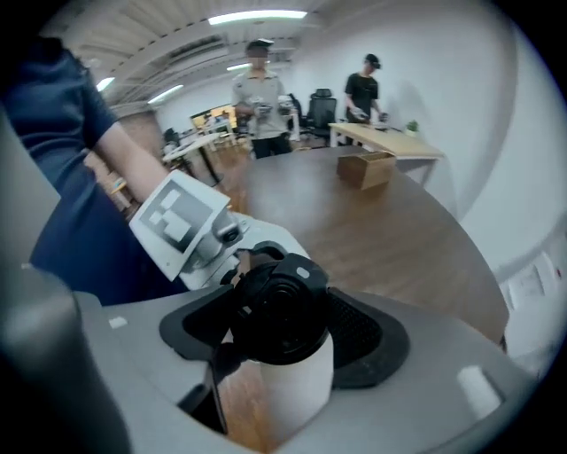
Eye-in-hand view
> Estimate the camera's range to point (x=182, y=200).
10.2 cm
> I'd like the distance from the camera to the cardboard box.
39.9 cm
